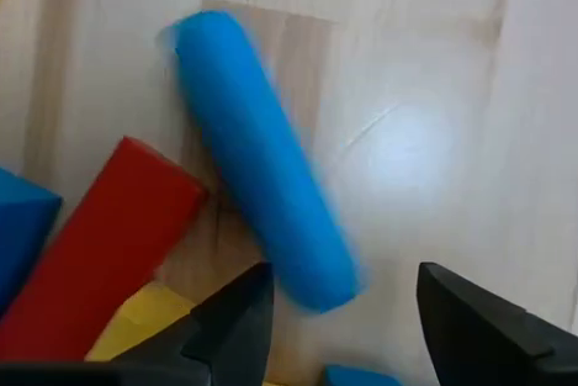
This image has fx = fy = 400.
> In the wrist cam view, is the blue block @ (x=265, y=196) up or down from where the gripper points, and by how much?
2.3 cm up
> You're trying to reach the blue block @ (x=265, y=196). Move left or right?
left
